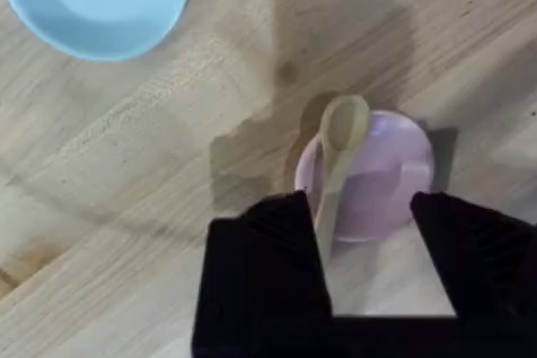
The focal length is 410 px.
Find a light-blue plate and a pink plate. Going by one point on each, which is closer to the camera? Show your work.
Light-blue plate: pixel (102, 9), depth ~ 18.6 cm
Pink plate: pixel (392, 169), depth ~ 23.4 cm
Comparison: 18.6 < 23.4
Closer to the camera: light-blue plate
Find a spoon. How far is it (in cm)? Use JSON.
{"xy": [346, 113], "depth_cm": 20.9}
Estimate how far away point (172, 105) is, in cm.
21.1
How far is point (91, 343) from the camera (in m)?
0.263
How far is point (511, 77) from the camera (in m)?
0.227
